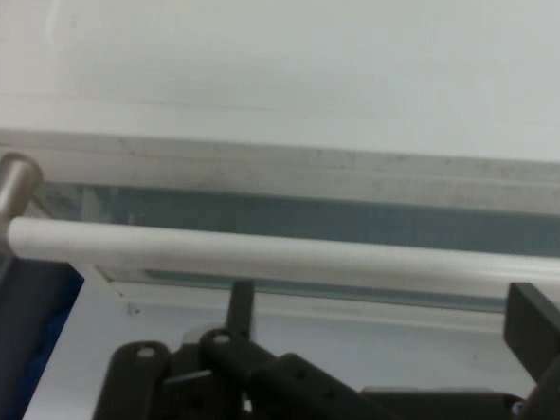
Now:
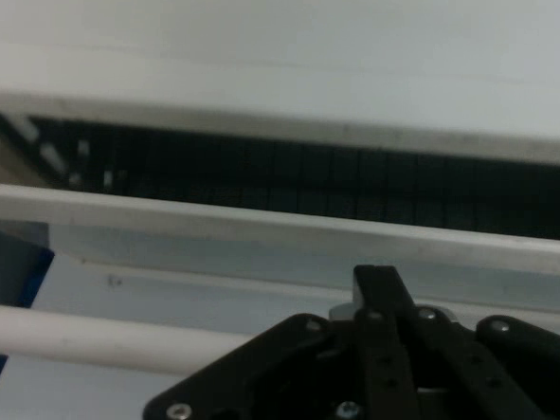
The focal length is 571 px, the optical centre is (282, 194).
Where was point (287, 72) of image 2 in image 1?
[276, 117]
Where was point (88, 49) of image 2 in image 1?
[135, 108]
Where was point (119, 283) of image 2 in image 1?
[139, 312]
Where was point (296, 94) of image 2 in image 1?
[283, 131]
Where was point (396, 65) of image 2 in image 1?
[352, 109]
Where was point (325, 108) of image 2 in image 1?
[304, 140]
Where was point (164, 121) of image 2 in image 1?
[190, 155]
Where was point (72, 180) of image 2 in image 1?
[106, 217]
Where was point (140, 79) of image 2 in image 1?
[173, 126]
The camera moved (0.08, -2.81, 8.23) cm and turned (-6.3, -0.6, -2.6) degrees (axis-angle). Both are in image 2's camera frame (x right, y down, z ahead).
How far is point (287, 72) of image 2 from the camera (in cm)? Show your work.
Same point in image 1: (276, 117)
Lens distortion: small
Corrected for the turn = (276, 117) rotated by (6.3, 0.6, 2.6) degrees = (287, 52)
Shift in y = 52 − 72 = -20 px
Pixels from centre = 52 − 194 = -142 px
Depth = (focal length × move down − pixels from centre × move ahead) / shift = (571 × (-2.81) − (-142) × 8.23) / (-20) = (-1604.51 − (-1168.66)) / (-20) = -435.85 / (-20) = 21.8 cm
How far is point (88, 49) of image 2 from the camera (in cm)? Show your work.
Same point in image 1: (135, 108)
Lens distortion: small
Corrected for the turn = (135, 108) rotated by (6.3, 0.6, 2.6) degrees = (144, 36)
Shift in x = 144 − 88 = 56 px
Pixels from centre = 144 − 282 = -138 px
Depth = (focal length × move right − pixels from centre × move ahead) / shift = (571 × 0.08 − (-138) × 8.23) / 56 = (45.68 − (-1135.74)) / 56 = 1181.42 / 56 = 21.1 cm
